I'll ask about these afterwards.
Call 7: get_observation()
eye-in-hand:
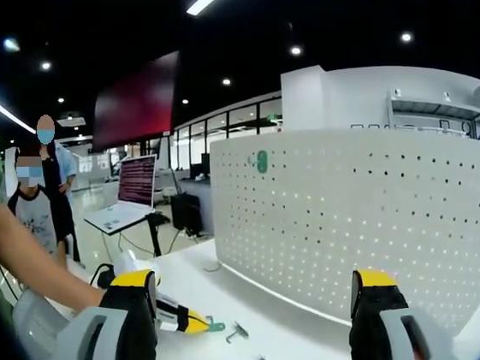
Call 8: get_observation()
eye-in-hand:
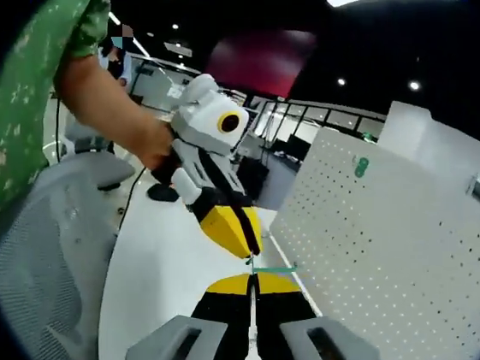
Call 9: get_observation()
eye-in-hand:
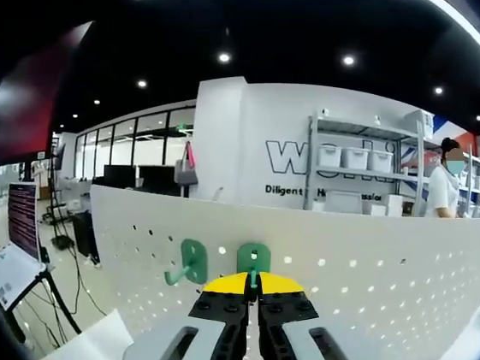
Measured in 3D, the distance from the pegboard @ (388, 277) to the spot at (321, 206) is 194.8 cm.
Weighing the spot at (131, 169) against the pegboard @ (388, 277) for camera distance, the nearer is the pegboard @ (388, 277).
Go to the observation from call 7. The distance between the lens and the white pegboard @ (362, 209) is 22.5 cm.
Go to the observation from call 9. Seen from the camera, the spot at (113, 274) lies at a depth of 19.2 cm.
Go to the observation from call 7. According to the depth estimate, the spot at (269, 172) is 35.1 cm from the camera.
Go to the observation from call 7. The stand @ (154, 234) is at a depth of 83.9 cm.
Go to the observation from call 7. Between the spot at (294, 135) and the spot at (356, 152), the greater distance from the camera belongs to the spot at (294, 135).
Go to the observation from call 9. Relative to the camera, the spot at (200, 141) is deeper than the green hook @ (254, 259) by 240.5 cm.
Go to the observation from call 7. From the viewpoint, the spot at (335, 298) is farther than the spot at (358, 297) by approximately 19.6 cm.
